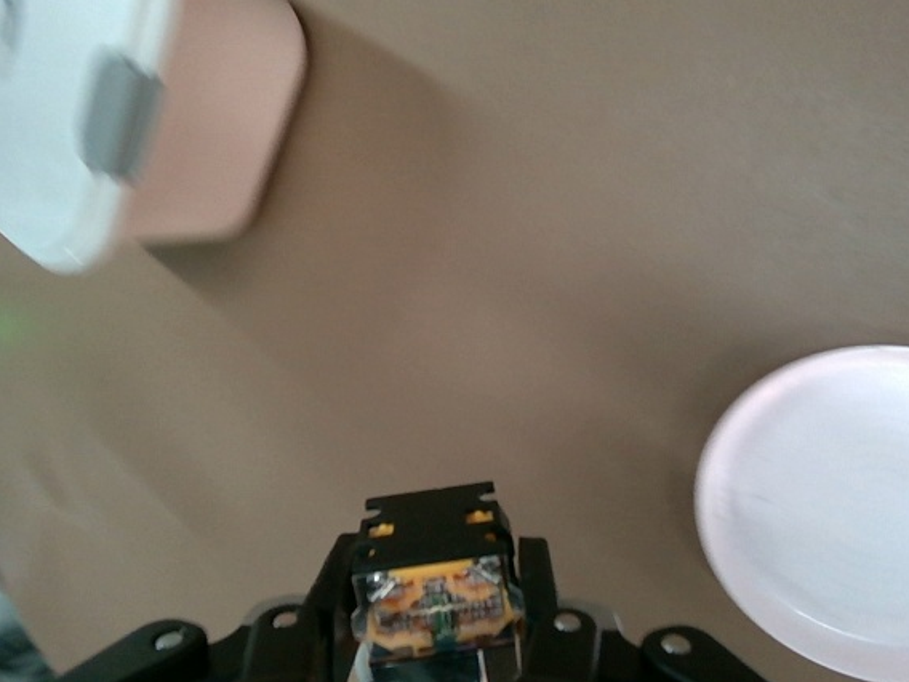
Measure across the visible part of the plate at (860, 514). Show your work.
True span: about 18.1 cm
Edges: (844, 348), (844, 674)
Span in pixels = 674 - 348 = 326 px
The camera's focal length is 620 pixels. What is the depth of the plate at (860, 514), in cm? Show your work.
Distance from the camera = focal length * true span / span in pixels = 620 * 18.1 / 326 = 34.4 cm
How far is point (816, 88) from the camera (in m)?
0.325
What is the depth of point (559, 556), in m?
0.425
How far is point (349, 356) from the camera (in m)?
0.481
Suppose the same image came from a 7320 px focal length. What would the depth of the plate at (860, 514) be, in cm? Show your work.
Distance from the camera = focal length * true span / span in pixels = 7320 * 18.1 / 326 = 406.4 cm
